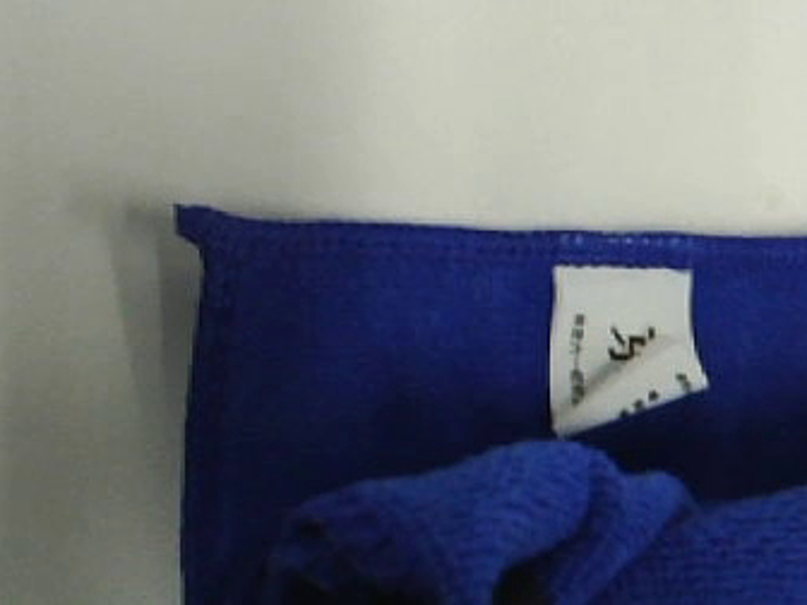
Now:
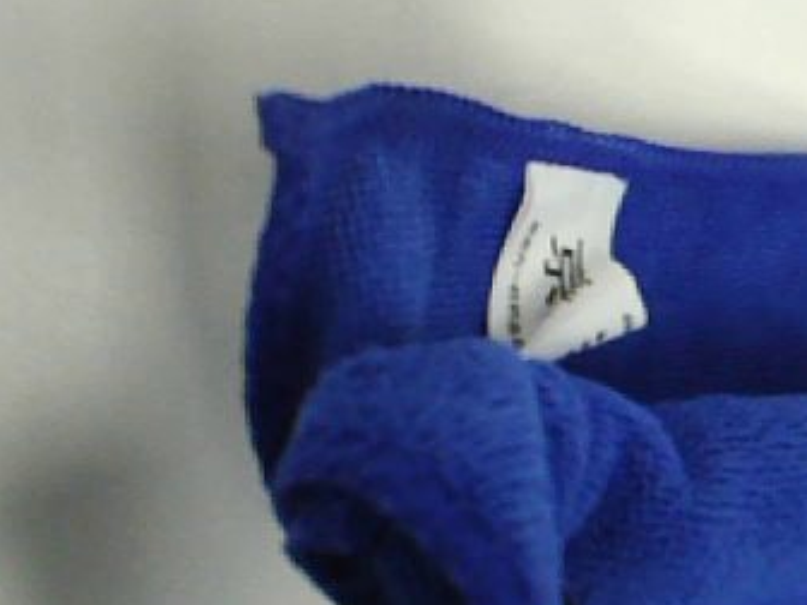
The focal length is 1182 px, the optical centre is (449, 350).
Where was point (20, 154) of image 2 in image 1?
out of view
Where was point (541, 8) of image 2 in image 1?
[417, 4]
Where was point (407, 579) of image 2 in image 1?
on the gripper
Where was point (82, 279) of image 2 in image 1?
out of view
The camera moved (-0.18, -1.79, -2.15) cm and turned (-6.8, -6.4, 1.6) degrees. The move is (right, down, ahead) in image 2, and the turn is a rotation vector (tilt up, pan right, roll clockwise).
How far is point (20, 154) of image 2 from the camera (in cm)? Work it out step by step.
Same point in image 1: out of view, so can't triangulate
Estimated depth: about 17.6 cm
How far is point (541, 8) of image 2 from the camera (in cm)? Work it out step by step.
Same point in image 1: (417, 4)
Lens distortion: small
Without the rotation = (417, 4) rotated by (6.8, 6.4, -1.6) degrees = (539, -157)
Disparity in y = -157 - 8 = -165 px
Pixels from centre = -157 - 350 = -507 px
Depth = (focal length * move down - pixels from centre * move ahead) / disparity = (1182 * (-1.79) - (-507) * (-2.15)) / (-165) = (-2115.78 - 1090.05) / (-165) = -3205.83 / (-165) = 19.4 cm
